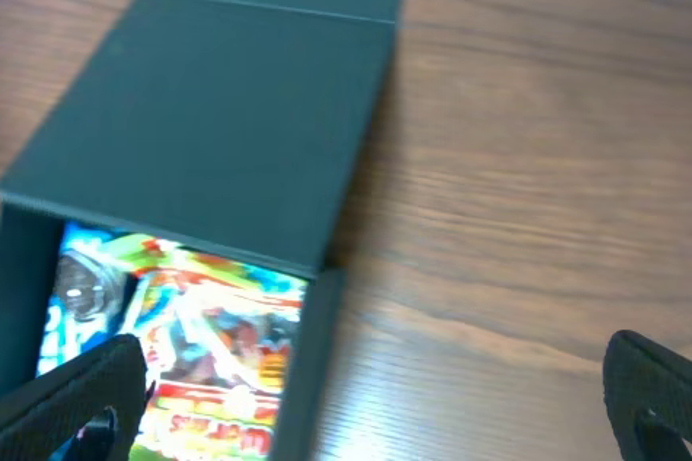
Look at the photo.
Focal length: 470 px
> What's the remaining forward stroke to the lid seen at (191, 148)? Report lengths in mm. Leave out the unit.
193
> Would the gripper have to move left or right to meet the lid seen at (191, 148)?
left
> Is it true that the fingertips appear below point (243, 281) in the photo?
yes
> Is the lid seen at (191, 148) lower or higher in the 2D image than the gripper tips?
higher
